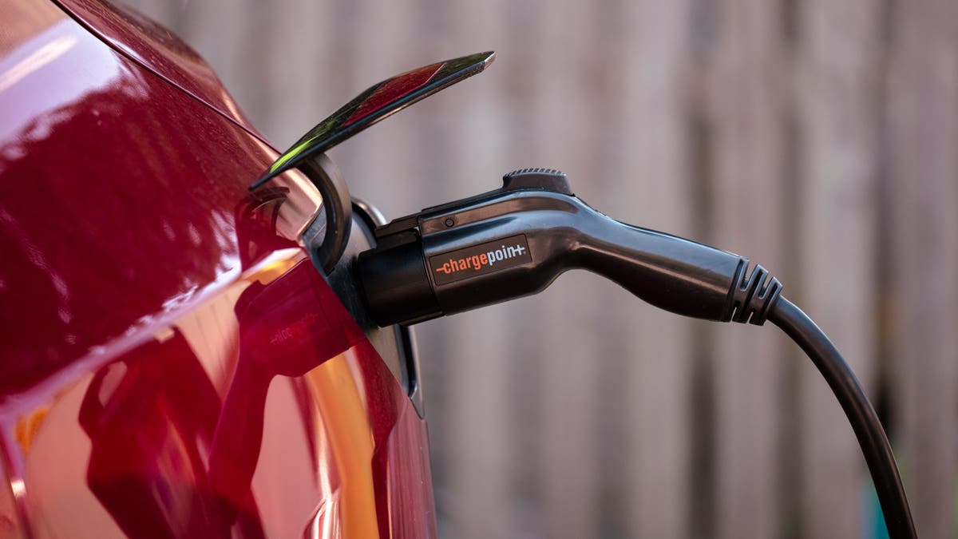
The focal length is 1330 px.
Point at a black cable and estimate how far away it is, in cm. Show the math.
Position in the image: (853, 413)
Endpoints: (784, 297), (916, 535)
Span in pixels = √((916 - 784)² + (535 - 297)²) = 272 px
Physical span ≈ 14.8 cm
Distance = focal length · physical span / span in pixels = 1330 · 14.8 / 272 = 72.4 cm
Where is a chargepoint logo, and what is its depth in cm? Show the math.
Position in the image: (480, 259)
Endpoints: (432, 271), (528, 247)
Span in pixels = √((528 - 432)² + (271 - 247)²) = 99 px
Physical span ≈ 4.8 cm
Distance = focal length · physical span / span in pixels = 1330 · 4.8 / 99 = 64.5 cm
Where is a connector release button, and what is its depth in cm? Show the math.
Position in the image: (536, 180)
Endpoints: (502, 178), (568, 182)
Span in pixels = √((568 - 502)² + (182 - 178)²) = 66 px
Physical span ≈ 3.3 cm
Distance = focal length · physical span / span in pixels = 1330 · 3.3 / 66 = 66.5 cm
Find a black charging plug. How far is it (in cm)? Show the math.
Position in the image: (540, 252)
Endpoints: (359, 255), (779, 284)
Span in pixels = √((779 - 359)² + (284 - 255)²) = 421 px
Physical span ≈ 20.7 cm
Distance = focal length · physical span / span in pixels = 1330 · 20.7 / 421 = 65.4 cm
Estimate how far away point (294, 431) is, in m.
0.554
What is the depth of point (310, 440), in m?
0.558
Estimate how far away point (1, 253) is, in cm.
52.4
